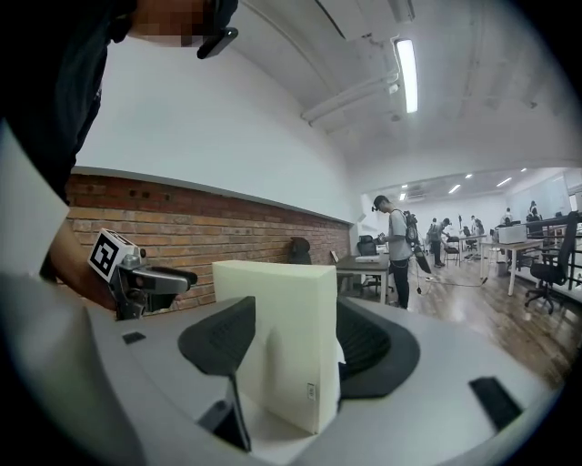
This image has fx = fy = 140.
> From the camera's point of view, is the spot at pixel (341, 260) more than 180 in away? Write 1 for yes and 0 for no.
0
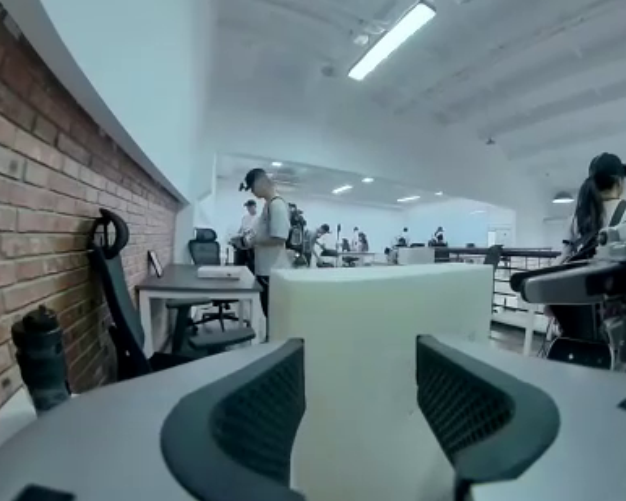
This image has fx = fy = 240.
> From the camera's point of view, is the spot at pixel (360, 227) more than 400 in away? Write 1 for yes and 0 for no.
0
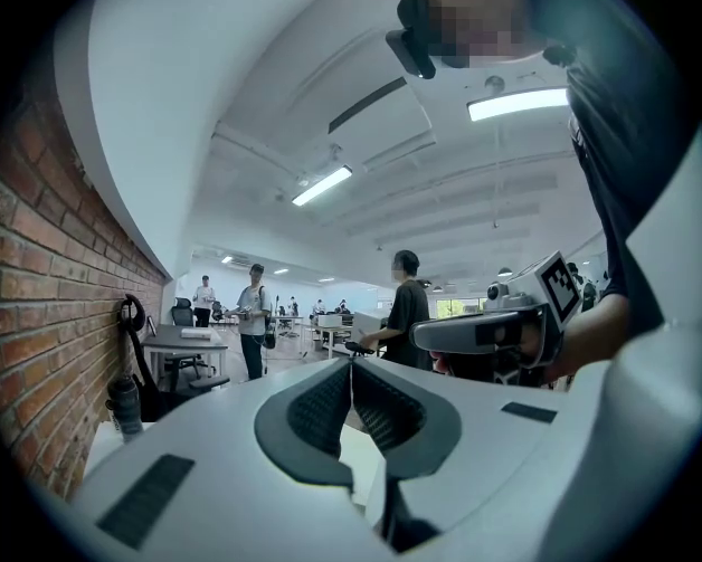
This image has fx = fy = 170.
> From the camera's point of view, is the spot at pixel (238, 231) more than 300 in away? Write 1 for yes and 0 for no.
0
